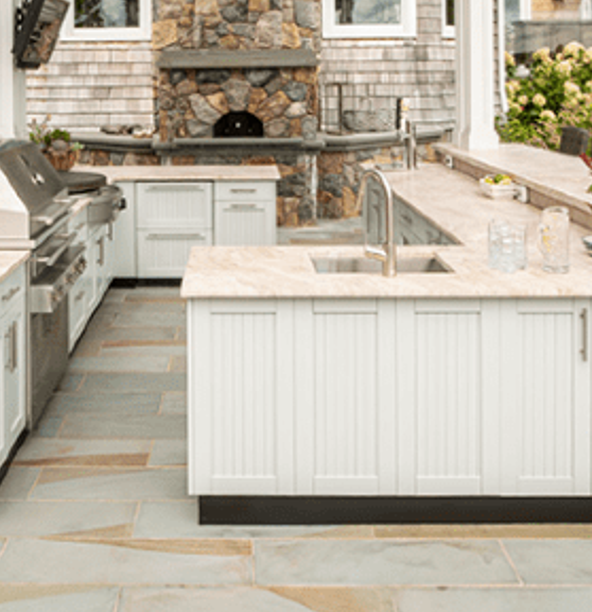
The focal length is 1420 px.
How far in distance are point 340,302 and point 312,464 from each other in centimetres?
54

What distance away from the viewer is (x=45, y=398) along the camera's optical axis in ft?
20.4

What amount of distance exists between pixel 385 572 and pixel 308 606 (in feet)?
1.23

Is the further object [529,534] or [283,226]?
[283,226]

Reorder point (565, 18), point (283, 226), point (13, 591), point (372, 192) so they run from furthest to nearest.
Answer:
point (565, 18)
point (283, 226)
point (372, 192)
point (13, 591)

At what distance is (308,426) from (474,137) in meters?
6.17

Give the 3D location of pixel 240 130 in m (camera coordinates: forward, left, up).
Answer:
(14.85, 0.58, 1.82)

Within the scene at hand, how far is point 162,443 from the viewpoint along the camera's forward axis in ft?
19.3

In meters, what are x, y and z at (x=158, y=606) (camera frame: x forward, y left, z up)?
(3.99, 0.39, -0.85)

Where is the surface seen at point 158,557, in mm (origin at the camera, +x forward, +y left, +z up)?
(4424, 433, -790)

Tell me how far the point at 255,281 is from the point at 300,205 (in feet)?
32.6

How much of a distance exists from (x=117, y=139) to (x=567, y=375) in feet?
34.9

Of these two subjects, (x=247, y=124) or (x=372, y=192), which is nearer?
(x=372, y=192)

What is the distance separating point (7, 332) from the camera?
5212 millimetres

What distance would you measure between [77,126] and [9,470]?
33.3 feet

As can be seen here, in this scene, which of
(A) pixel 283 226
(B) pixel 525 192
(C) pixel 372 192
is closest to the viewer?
(B) pixel 525 192

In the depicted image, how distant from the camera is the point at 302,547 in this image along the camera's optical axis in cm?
454

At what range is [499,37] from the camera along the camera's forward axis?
15.6m

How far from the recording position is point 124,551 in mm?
4486

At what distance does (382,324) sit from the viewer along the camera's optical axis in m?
4.71

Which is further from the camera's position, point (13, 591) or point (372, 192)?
point (372, 192)

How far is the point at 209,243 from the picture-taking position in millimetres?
10342

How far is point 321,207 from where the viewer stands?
15.2 m
